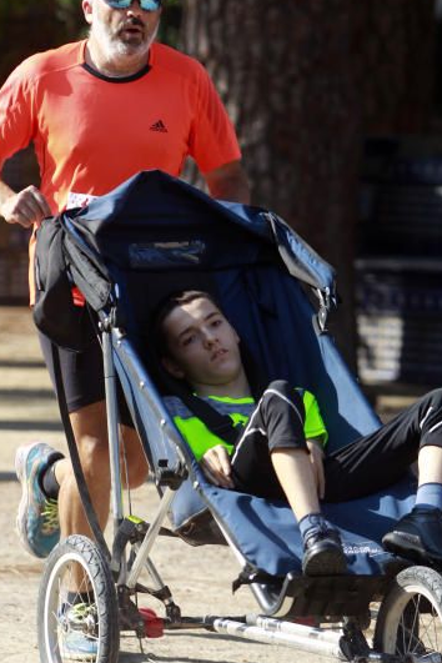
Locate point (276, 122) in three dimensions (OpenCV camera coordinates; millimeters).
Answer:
(323, -1214, 22222)

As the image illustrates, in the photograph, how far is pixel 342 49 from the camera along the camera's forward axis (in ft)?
73.1

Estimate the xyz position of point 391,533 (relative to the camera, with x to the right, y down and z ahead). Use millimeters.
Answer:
(444, 527, 9952)

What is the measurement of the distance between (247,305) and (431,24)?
56.7 ft

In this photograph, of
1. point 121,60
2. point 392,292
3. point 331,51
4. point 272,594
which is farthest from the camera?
point 392,292

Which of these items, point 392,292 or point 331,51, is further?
point 392,292

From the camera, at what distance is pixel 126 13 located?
38.4ft

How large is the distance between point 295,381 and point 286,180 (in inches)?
420

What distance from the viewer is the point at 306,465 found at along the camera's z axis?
1020cm

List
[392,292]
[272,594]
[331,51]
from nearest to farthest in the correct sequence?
[272,594], [331,51], [392,292]

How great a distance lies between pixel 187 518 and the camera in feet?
34.6

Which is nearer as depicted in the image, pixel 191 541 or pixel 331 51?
pixel 191 541

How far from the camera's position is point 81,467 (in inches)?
467

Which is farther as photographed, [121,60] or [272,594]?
[121,60]

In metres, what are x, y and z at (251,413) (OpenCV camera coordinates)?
(0.09, 0.24, 11.17)

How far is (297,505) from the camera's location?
396 inches

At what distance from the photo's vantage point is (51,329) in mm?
11258

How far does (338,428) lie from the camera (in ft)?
37.0

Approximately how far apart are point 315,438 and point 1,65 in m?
28.6

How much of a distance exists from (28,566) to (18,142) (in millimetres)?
3069

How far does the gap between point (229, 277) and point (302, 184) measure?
33.7ft

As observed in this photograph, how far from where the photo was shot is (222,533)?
10358 millimetres

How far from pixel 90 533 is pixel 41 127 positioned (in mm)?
1305
